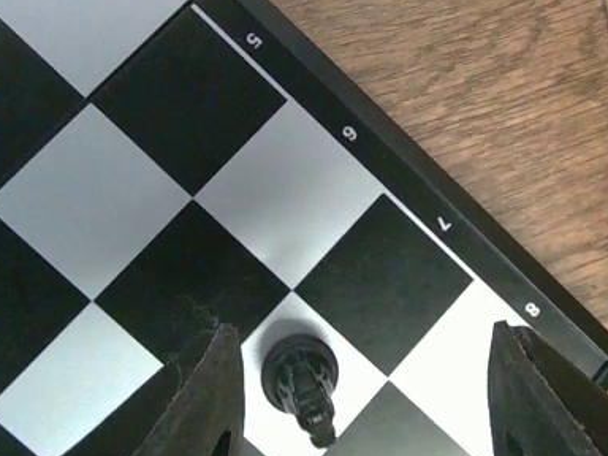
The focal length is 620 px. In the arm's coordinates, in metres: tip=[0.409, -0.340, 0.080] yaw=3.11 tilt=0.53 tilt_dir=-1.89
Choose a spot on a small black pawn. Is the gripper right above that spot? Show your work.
Small black pawn: at (300, 366)
Spot straight below the gripper: (331, 301)
Error right in the image ≈ -0.008 m
Error up in the image ≈ -0.013 m
Image right, in the arm's axes = (cos(yaw), sin(yaw)) = (cos(3.11), sin(3.11)) = (-1.000, 0.032)
Image up, in the arm's axes = (-sin(yaw), cos(yaw)) = (-0.032, -1.000)
Move = error right × image right + error up × image up = -0.008 × (-1.000, 0.032) + (-0.013) × (-0.032, -1.000) = (0.008, 0.013) m
Target = tip + move = (0.409, -0.340) + (0.008, 0.013) = (0.417, -0.327) m
Distance to move = √(0.008² + 0.013²) = 0.015 m
Lined up (within 0.02 m)? 0.015 < 0.02, so yes
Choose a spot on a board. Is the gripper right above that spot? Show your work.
Board: at (113, 163)
Spot straight below the gripper: (331, 301)
Error right in the image ≈ -0.050 m
Error up in the image ≈ 0.032 m
Image right, in the arm's axes = (cos(yaw), sin(yaw)) = (cos(3.11), sin(3.11)) = (-1.000, 0.032)
Image up, in the arm's axes = (-sin(yaw), cos(yaw)) = (-0.032, -1.000)
Move = error right × image right + error up × image up = -0.050 × (-1.000, 0.032) + 0.032 × (-0.032, -1.000) = (0.049, -0.034) m
Target = tip + move = (0.409, -0.340) + (0.049, -0.034) = (0.458, -0.374) m
Distance to move = √(0.049² + (-0.034)²) = 0.060 m
Lined up (within 0.02 m)? 0.060 ≥ 0.02, so no
